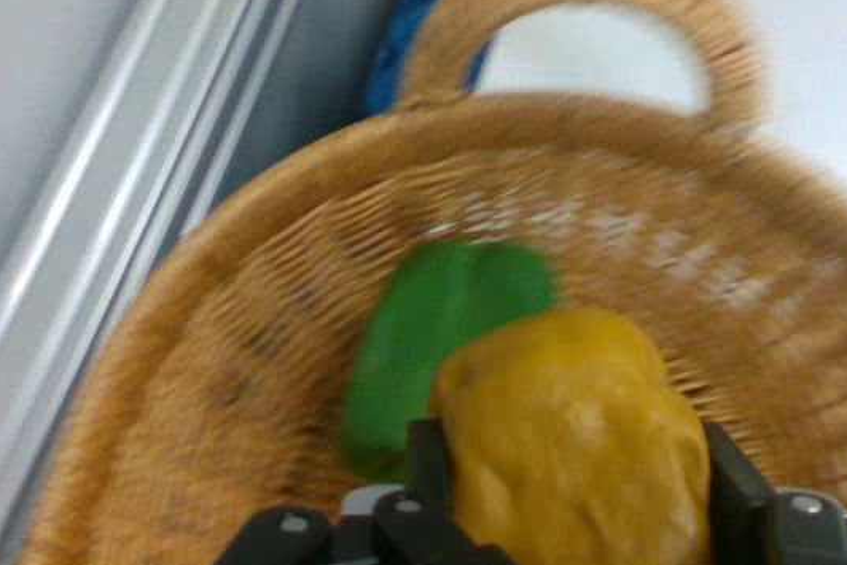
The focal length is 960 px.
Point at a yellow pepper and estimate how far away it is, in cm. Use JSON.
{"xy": [580, 454], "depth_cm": 15.4}
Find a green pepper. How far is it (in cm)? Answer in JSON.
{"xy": [456, 288], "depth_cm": 29.9}
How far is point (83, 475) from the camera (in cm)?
28.9
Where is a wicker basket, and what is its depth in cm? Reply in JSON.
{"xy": [774, 295], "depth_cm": 31.3}
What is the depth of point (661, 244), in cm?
33.0
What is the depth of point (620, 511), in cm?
14.9
